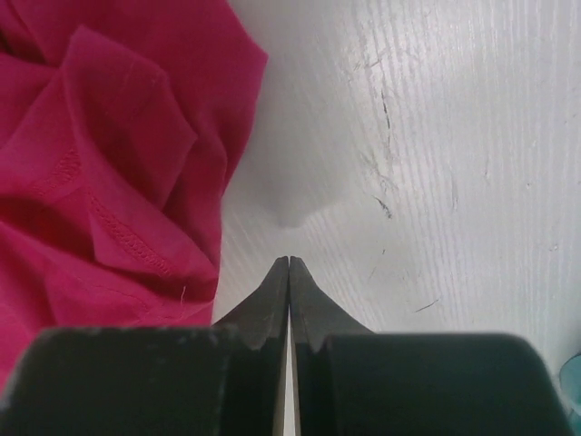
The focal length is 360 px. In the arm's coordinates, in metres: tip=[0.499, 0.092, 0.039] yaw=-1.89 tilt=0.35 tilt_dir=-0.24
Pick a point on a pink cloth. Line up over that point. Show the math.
Pink cloth: at (128, 95)
Where the gripper would land: (290, 239)
Error right in the picture ≈ -0.043 m
Error up in the picture ≈ 0.072 m
Picture right, in the arm's axes = (cos(yaw), sin(yaw)) = (cos(-1.89), sin(-1.89)) = (-0.314, -0.949)
Picture up, in the arm's axes = (-sin(yaw), cos(yaw)) = (0.949, -0.314)
Move = error right × picture right + error up × picture up = -0.043 × (-0.314, -0.949) + 0.072 × (0.949, -0.314) = (0.082, 0.018) m
New position = tip + move = (0.499, 0.092) + (0.082, 0.018) = (0.581, 0.110) m
Length of the move = √(0.082² + 0.018²) = 0.084 m
Lined up already (within 0.02 m)? 0.084 ≥ 0.02, so no
